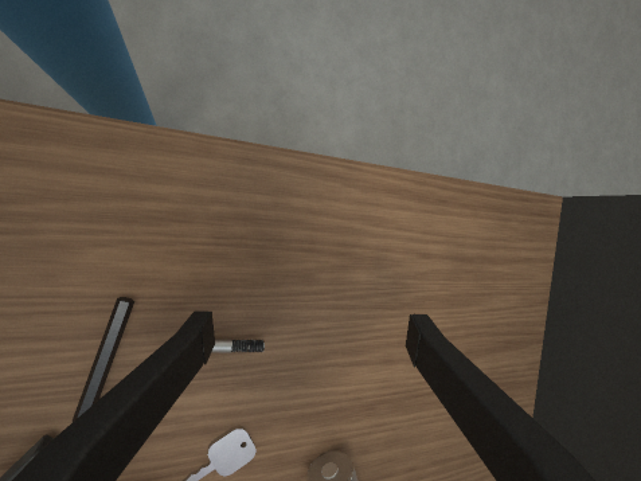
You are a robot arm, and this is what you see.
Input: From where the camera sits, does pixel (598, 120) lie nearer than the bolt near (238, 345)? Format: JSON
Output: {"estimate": false}
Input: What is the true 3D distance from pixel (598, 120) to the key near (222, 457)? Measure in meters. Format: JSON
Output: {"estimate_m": 2.20}
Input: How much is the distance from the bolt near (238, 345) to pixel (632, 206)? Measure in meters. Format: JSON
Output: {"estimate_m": 0.40}
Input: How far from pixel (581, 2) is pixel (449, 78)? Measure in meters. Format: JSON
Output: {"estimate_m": 0.90}
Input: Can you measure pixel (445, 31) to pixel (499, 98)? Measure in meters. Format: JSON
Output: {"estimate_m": 0.37}
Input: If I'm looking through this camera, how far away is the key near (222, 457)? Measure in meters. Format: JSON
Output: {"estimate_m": 0.20}
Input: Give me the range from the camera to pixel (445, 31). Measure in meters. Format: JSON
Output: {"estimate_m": 1.24}
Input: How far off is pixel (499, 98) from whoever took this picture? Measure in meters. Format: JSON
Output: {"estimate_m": 1.38}
